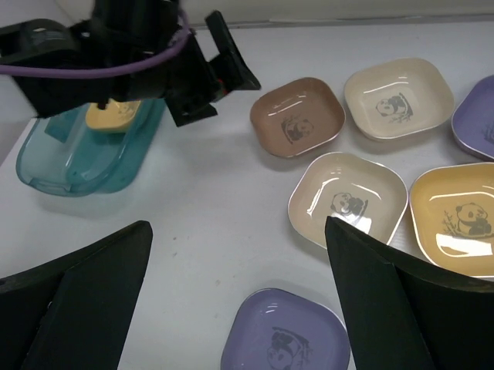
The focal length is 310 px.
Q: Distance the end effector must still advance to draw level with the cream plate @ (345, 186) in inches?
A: The cream plate @ (345, 186): 8.4 inches.
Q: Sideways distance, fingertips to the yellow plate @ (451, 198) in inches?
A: About 11.1 inches right, I think.
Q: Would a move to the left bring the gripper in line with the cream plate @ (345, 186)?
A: No
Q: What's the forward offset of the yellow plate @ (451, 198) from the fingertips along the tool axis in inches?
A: Close to 6.6 inches.
